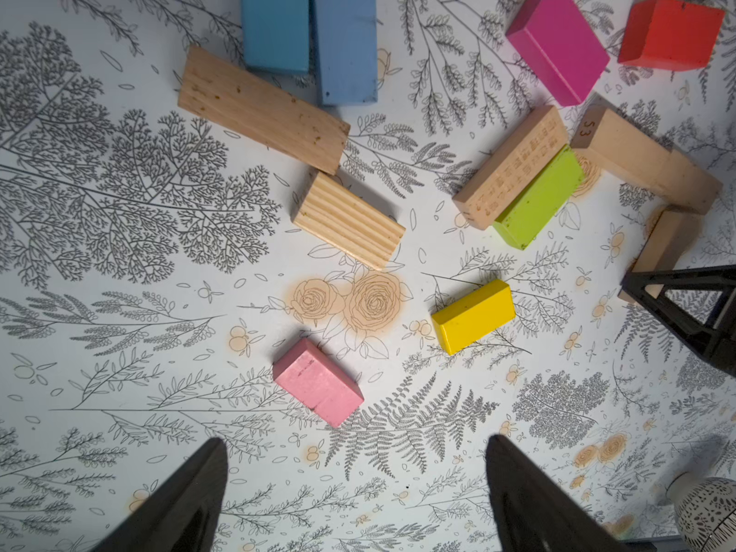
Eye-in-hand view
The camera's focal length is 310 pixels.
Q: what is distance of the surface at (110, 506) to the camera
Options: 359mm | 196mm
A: 196mm
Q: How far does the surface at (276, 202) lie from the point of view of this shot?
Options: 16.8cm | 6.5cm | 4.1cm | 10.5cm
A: 16.8cm
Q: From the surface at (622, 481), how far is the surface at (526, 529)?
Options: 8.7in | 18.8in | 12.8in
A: 18.8in
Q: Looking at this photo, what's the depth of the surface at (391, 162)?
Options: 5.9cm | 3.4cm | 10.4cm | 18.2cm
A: 18.2cm
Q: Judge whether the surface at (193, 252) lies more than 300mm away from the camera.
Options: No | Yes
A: No
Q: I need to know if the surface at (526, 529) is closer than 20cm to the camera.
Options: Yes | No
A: Yes
